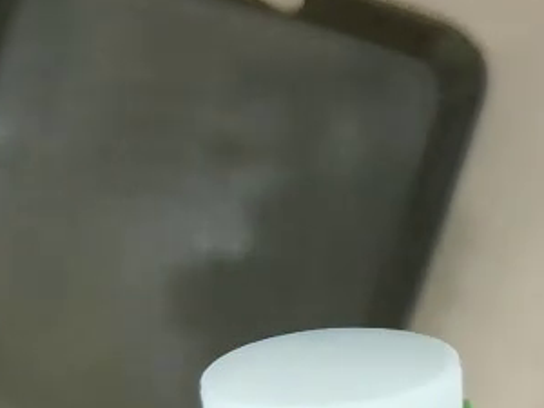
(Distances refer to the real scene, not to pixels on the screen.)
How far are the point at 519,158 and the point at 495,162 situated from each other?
0.013 metres

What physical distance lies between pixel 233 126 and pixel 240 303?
0.092 m

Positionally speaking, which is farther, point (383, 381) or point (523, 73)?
point (523, 73)

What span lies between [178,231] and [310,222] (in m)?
0.069

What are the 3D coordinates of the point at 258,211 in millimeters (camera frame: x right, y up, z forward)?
(-7, -4, 336)

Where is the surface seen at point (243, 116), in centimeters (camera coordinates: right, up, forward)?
(-1.5, 4.5, 33.6)

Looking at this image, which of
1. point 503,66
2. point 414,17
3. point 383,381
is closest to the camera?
point 383,381

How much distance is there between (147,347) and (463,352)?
17.0cm

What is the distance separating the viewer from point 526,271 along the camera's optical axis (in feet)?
1.093

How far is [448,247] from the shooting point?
336 mm

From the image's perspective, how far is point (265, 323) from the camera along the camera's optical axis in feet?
1.105

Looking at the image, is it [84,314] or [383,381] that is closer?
[383,381]

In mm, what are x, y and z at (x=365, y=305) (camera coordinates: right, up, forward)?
(48, -52, 332)

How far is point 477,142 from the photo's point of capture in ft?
1.100

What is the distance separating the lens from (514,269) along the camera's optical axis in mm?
334

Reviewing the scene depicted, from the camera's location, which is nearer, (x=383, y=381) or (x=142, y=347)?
(x=383, y=381)

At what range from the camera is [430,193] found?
0.328 m

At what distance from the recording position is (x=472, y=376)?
0.335 m

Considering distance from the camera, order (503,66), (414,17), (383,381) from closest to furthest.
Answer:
(383,381) < (414,17) < (503,66)

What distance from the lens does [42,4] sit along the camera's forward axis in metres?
0.346

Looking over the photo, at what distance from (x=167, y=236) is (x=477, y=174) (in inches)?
6.52

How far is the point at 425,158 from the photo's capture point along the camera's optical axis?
329 mm

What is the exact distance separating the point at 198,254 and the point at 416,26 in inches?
6.26
